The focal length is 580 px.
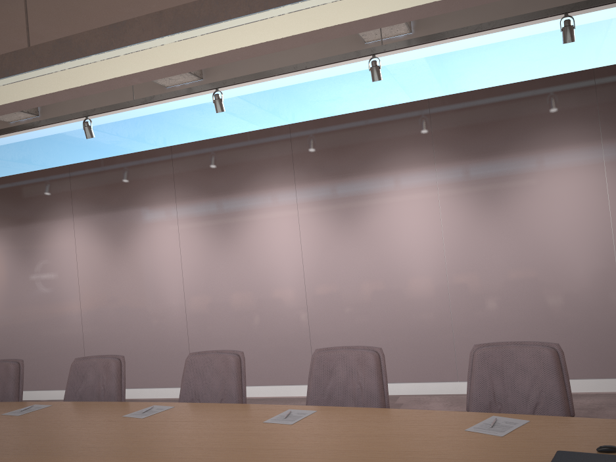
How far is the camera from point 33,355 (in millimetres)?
7801

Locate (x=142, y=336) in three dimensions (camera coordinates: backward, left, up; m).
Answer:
(-7.21, 2.04, -1.31)

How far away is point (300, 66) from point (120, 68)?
2.82 metres

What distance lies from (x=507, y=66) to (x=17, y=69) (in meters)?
4.94

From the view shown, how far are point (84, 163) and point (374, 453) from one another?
21.1ft

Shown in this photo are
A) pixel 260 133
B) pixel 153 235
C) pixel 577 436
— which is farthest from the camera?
pixel 153 235

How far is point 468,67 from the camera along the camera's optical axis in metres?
6.20

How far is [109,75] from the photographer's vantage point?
2583mm

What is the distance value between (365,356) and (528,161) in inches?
127

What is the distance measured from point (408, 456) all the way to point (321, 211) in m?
4.41

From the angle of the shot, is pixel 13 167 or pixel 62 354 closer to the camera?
pixel 62 354

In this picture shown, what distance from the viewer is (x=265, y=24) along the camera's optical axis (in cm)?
220

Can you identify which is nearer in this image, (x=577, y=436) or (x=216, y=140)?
(x=577, y=436)

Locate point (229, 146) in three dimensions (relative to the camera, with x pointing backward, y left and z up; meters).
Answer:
(-6.82, 0.91, 0.98)

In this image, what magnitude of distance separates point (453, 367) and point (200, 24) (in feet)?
15.2

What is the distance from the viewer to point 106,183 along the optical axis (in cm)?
742

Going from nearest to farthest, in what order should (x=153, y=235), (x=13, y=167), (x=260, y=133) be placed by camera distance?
(x=260, y=133) → (x=153, y=235) → (x=13, y=167)

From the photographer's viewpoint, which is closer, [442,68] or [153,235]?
[442,68]

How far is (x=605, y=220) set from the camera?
5424 mm

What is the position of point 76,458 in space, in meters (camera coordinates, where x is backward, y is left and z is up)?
(-2.52, 1.00, -0.98)

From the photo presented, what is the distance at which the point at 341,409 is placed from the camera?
2.88 meters

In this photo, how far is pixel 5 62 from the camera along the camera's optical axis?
258 centimetres

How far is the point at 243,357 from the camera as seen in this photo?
3.80 metres
